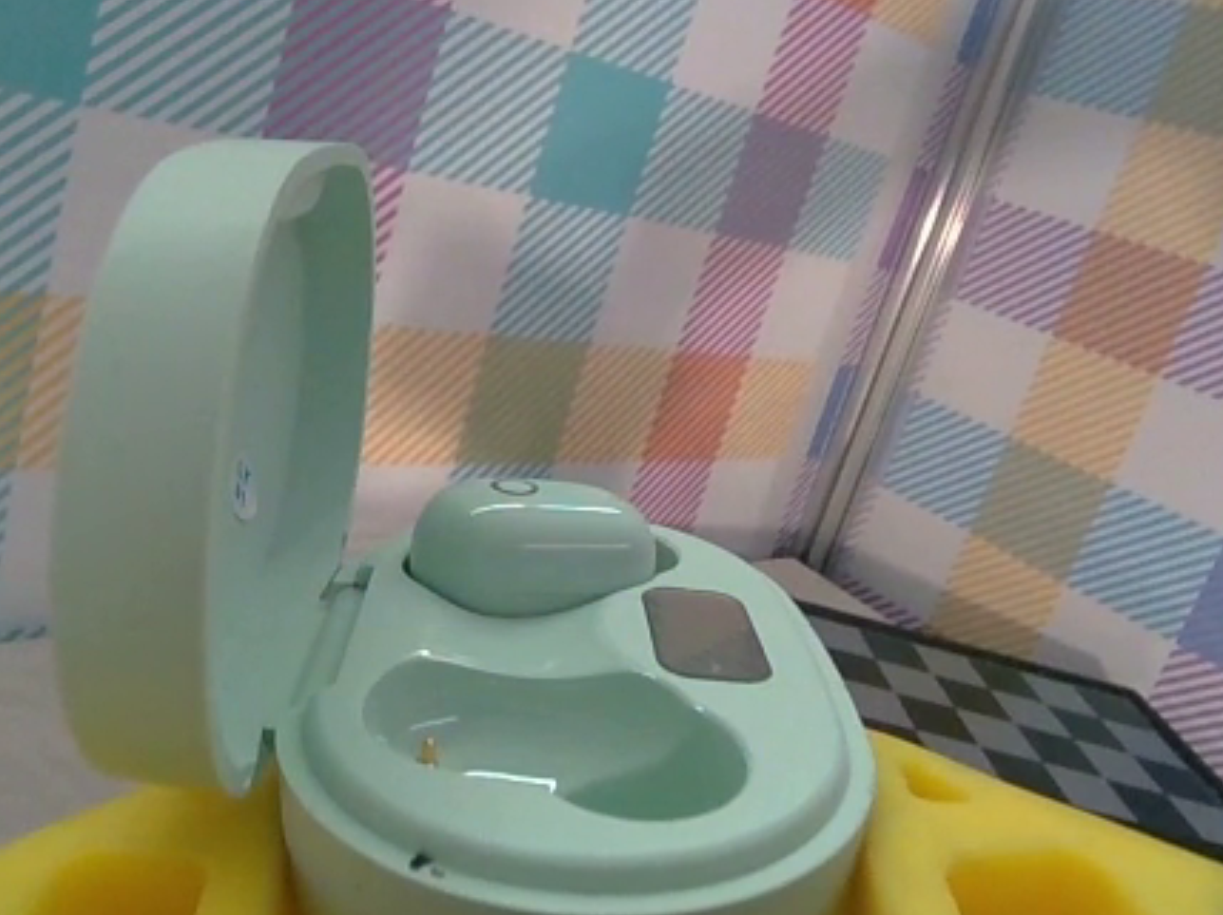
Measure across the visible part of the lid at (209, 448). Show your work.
Actual span ≈ 3.7 cm
Opposite edges: (168, 782), (248, 140)
Span in the image = √((248 − 168)² + (782 − 140)²) = 647 px
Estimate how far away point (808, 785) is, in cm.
6.5
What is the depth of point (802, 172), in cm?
83.1
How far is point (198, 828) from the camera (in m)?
0.069
